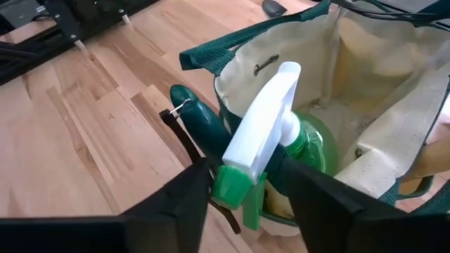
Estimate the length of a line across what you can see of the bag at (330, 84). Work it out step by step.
Physical size ≈ 15.4 cm
Endpoints: (214, 40), (433, 123)
Size in the image = √((433 - 214)² + (123 - 40)²) = 234 px
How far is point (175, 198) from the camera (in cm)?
6.5
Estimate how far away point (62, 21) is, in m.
0.453
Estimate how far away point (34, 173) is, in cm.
31.2
